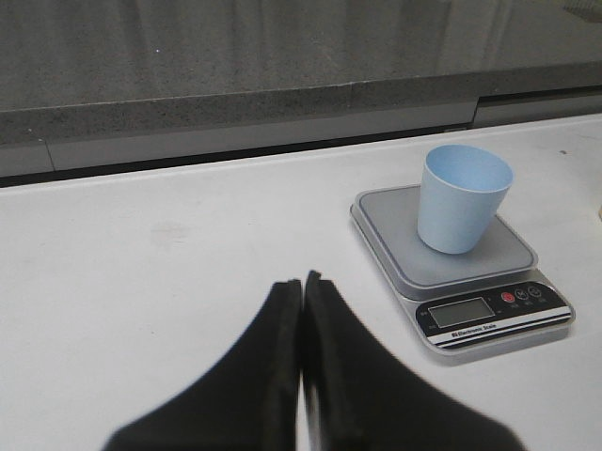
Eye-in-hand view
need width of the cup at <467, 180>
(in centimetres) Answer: 6.8 centimeters.
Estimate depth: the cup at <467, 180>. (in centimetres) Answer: 44.2 centimeters.
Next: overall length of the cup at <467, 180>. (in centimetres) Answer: 10.1 centimeters.
